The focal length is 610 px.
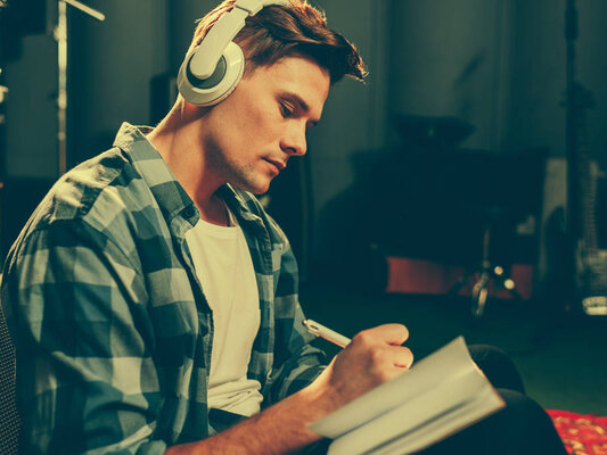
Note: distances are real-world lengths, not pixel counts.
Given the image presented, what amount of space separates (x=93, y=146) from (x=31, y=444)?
157 inches

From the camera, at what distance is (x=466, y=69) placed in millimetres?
4362

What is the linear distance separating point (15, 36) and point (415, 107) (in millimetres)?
2809

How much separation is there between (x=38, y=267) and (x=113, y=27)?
13.5ft

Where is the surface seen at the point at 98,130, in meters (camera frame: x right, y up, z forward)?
(-1.50, 0.71, 4.42)

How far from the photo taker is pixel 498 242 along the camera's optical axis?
361cm

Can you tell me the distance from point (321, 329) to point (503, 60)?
161 inches

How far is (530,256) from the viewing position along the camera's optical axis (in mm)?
3725

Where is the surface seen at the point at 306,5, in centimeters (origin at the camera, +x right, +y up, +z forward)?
(1, 38, 103)

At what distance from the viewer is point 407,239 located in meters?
3.83

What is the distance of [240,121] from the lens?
0.92 meters

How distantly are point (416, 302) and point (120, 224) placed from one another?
3.16 metres

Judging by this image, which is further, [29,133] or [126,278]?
[29,133]

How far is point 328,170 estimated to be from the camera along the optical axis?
4597mm

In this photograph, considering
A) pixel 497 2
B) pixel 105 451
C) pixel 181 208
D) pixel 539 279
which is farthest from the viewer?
pixel 497 2

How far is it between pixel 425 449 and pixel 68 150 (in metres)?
4.29

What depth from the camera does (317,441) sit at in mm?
783

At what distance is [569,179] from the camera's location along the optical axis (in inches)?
113

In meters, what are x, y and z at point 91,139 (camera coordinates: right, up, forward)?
(-1.53, 0.64, 4.39)

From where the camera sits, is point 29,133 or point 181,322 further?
point 29,133

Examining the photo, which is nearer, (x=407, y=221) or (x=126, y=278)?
(x=126, y=278)

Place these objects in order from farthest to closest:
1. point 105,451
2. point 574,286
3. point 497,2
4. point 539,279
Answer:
1. point 497,2
2. point 539,279
3. point 574,286
4. point 105,451

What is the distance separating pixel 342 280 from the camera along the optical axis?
4363mm
